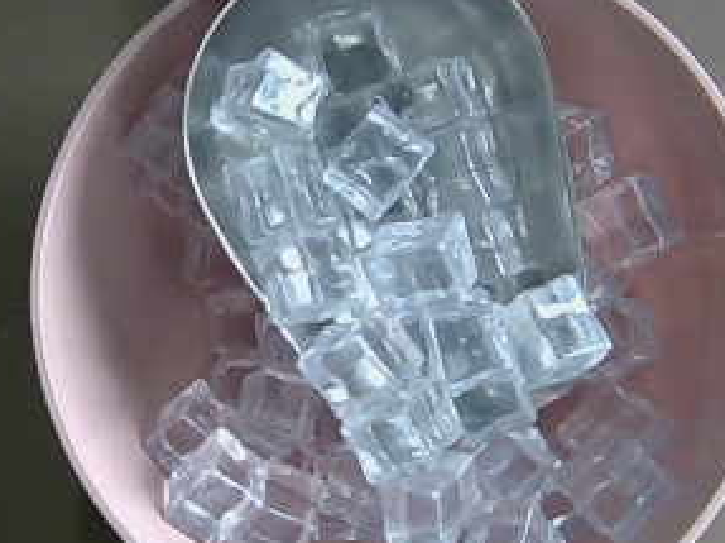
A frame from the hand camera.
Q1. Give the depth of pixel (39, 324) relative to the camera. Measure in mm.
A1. 305 millimeters

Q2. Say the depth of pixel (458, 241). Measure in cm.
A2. 31 centimeters

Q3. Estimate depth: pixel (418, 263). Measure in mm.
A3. 311 millimeters

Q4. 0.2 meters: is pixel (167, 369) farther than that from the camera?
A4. Yep

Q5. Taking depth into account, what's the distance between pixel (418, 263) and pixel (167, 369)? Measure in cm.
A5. 10 centimeters

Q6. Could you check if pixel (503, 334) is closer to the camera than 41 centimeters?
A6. Yep

